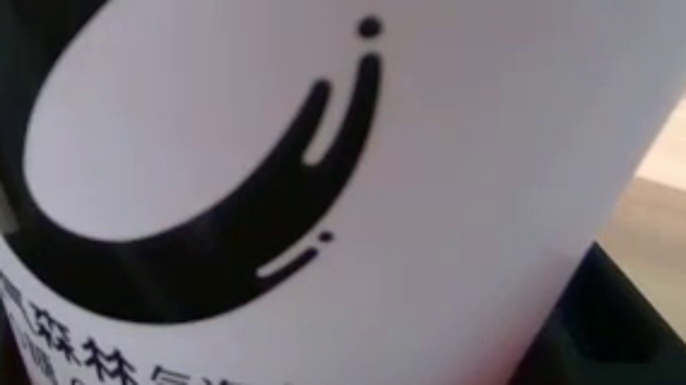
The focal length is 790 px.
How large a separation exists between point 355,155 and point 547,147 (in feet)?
0.046

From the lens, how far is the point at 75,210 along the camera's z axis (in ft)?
0.195

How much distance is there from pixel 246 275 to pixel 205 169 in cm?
1.0

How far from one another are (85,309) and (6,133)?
0.018m

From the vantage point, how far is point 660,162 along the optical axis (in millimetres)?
688

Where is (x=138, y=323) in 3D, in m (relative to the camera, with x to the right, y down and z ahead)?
(-0.018, 0.011, 0.066)

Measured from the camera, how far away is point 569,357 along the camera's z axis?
0.087 m

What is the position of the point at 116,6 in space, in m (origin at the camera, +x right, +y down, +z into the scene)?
(-0.014, -0.012, 0.048)

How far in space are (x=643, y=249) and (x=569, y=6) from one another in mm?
607

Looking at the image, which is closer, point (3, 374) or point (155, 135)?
point (155, 135)

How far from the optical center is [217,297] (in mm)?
63

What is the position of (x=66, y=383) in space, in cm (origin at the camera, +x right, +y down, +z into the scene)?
(-2.7, 1.9, 7.5)

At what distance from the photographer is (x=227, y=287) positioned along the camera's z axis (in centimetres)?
6.2

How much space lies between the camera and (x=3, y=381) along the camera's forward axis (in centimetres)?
7.6

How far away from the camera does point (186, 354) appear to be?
67 mm

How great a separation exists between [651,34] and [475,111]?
0.012 m

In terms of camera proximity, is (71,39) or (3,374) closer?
(71,39)

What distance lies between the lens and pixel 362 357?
0.069 m

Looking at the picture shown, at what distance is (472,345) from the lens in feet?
0.246
